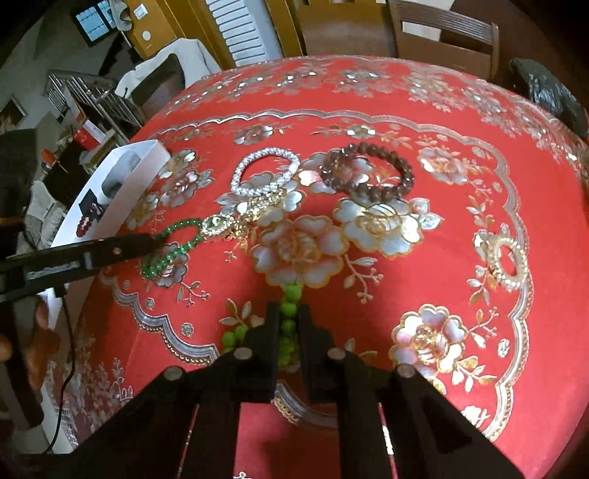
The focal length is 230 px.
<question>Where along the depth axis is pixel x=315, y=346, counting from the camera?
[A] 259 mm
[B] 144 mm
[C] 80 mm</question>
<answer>C</answer>
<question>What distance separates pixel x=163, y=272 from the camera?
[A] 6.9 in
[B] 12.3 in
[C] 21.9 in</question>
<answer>A</answer>
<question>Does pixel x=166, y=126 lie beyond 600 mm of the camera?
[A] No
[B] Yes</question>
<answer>A</answer>
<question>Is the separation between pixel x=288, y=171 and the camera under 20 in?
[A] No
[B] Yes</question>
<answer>B</answer>
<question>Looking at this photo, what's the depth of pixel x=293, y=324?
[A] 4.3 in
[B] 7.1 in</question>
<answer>A</answer>
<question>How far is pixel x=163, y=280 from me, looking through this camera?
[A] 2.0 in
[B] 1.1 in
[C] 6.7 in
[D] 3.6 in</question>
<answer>C</answer>
